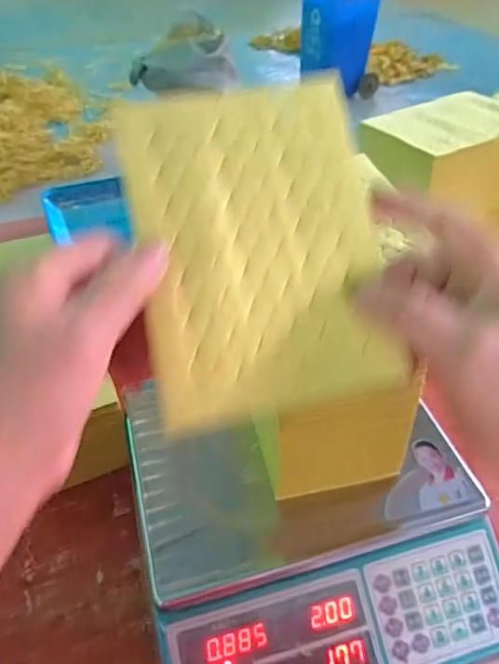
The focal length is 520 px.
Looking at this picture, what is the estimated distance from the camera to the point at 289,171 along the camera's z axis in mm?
261

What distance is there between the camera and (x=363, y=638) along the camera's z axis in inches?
16.53

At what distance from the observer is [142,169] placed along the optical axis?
252 millimetres

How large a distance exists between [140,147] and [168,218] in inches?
1.52

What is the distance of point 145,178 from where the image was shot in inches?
9.89

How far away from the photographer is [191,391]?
9.35 inches

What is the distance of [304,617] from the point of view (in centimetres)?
41.9

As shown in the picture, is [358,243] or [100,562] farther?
[100,562]

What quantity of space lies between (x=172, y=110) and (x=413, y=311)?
152 millimetres

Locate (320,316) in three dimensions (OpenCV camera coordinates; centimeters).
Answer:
(3.5, -0.7, 25.2)

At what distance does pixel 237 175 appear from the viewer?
257 mm

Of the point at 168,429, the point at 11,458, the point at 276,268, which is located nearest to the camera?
the point at 11,458

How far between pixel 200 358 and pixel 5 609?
0.397m

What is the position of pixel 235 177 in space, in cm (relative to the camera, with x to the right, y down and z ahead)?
(-0.7, -7.7, 25.7)

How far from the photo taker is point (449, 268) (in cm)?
25.5

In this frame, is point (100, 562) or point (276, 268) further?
point (100, 562)

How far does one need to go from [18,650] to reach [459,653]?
37.8 cm

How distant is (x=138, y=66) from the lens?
226.3 centimetres

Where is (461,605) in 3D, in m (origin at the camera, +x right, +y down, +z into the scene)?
(0.179, 0.232, 0.438)

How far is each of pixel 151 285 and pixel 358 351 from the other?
10.3 cm

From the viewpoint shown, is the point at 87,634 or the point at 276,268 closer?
the point at 276,268

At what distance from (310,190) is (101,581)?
1.404 feet

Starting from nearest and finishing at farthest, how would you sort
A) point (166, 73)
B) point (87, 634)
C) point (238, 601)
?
point (238, 601) → point (87, 634) → point (166, 73)
